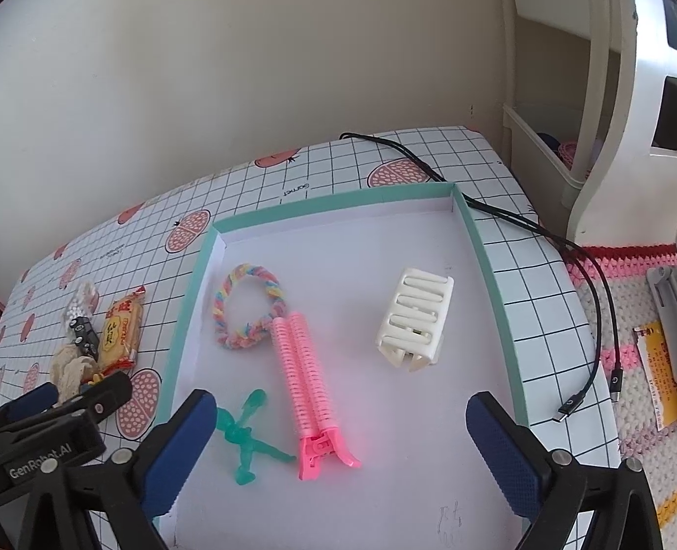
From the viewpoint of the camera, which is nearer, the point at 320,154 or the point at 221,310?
the point at 221,310

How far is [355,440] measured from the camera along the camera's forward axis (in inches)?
6.31

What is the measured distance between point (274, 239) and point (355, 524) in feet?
0.788

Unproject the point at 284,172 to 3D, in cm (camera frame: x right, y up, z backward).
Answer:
(-6.7, 12.9, -36.1)

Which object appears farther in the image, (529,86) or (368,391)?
(529,86)

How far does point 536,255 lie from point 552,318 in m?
0.058

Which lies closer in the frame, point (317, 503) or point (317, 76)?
point (317, 503)

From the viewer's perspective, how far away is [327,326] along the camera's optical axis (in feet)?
0.694

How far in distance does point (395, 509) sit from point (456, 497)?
3.6cm

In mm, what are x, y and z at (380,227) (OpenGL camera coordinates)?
(36, 41, -257)

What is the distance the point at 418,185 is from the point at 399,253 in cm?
6.3

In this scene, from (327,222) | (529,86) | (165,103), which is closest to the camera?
(327,222)

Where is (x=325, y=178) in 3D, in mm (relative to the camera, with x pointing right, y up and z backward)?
(-15, 110, -331)

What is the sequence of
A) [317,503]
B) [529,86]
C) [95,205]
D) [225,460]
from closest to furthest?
[317,503] → [225,460] → [529,86] → [95,205]

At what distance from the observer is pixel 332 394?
181 millimetres

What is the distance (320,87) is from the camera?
386mm

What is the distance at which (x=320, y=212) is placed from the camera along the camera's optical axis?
26.7cm

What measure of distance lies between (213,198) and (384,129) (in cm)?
27.8

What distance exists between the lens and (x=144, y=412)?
0.663 ft

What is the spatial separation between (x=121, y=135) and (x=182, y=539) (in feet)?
1.953

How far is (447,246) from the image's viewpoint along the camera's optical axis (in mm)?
231

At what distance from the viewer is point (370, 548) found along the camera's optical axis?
117mm

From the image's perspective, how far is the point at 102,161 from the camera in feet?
1.423
